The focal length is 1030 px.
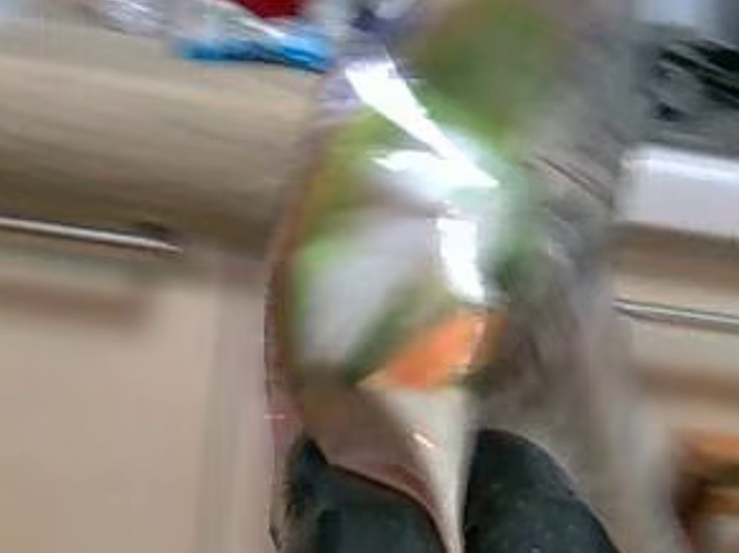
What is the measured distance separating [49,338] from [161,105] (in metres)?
0.162

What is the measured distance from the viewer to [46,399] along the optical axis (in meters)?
0.623

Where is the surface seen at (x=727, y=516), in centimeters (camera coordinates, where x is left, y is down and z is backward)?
(-20.3, 13.7, -57.4)

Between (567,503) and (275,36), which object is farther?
(275,36)

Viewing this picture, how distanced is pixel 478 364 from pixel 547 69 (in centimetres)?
3.0

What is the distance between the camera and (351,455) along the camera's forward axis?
78mm

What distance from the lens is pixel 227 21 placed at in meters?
0.649

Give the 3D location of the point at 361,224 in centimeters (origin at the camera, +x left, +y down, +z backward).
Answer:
(0.1, -0.4, -8.5)

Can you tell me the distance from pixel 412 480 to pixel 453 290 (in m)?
0.016

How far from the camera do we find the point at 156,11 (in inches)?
27.37

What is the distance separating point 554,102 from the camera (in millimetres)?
97

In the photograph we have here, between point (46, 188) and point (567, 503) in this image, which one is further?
point (46, 188)

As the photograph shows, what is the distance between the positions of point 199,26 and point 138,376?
217mm

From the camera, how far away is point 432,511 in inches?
2.89

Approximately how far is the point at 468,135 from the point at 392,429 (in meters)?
0.029

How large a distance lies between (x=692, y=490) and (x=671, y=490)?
0.066ft

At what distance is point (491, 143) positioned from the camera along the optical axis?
0.093 metres

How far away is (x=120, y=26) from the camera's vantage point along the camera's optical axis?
24.88 inches

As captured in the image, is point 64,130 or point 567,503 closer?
point 567,503

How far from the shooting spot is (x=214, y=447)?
640mm

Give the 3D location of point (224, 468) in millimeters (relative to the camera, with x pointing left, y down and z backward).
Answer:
(93, 123, -645)
